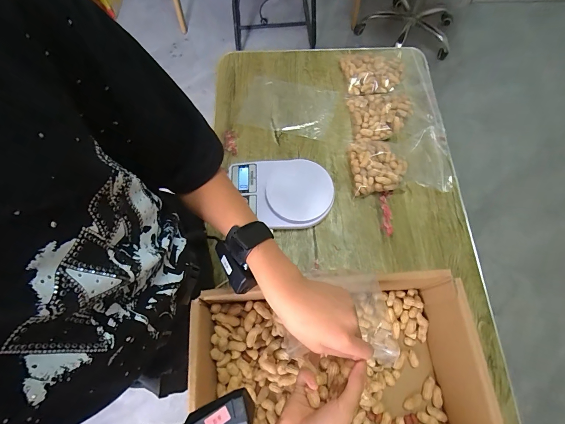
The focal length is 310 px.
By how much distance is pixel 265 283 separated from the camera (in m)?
0.332

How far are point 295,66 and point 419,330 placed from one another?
0.675 meters

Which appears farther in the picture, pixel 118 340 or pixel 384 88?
pixel 384 88

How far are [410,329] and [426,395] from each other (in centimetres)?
10.2

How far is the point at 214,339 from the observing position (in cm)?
47.6

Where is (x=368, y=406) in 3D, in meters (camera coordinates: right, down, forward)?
(0.137, 0.310, 0.487)

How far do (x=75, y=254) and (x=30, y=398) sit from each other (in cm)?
9.4

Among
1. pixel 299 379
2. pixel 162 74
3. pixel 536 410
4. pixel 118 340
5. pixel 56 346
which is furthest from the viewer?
pixel 536 410

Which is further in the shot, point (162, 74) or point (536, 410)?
point (536, 410)

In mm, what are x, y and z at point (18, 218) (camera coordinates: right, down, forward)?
(-147, 4, 171)

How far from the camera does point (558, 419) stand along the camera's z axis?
1.169 metres

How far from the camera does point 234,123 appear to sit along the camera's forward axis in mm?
735

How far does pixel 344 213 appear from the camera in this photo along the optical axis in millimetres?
652

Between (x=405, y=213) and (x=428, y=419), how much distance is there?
366mm

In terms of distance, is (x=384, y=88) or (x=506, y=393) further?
(x=384, y=88)

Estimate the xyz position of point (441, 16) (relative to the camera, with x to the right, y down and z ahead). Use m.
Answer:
(1.019, -1.251, 1.977)

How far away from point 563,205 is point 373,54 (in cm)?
121.7

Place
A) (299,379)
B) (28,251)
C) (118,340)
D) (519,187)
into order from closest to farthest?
(28,251) → (118,340) → (299,379) → (519,187)

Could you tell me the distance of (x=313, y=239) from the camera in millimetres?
631

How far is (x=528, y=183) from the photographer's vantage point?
4.777ft

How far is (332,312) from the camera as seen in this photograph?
1.042ft

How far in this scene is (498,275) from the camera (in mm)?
1317

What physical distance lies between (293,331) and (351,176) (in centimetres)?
42.1
